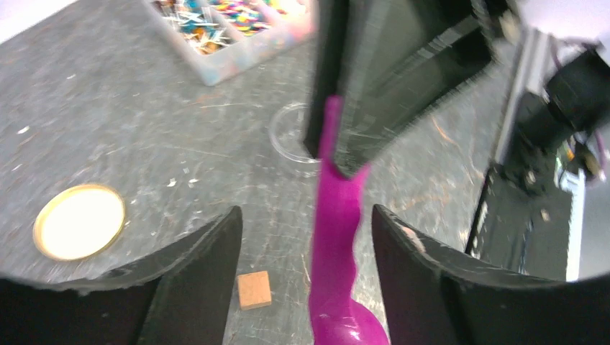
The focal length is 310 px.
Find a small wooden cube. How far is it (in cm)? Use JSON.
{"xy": [252, 282], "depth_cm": 30.5}
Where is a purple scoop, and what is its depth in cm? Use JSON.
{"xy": [346, 325], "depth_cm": 15.5}
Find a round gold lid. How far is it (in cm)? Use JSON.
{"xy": [81, 217], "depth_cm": 34.0}
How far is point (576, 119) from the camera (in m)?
0.381
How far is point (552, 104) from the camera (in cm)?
41.5
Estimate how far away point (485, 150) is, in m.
0.460
